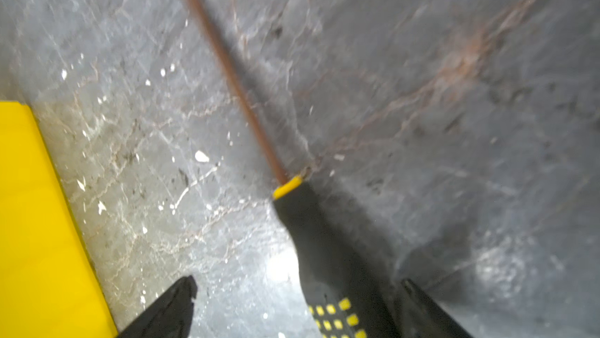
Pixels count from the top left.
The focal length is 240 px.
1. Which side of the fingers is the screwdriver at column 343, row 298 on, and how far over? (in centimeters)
1.9 to the right
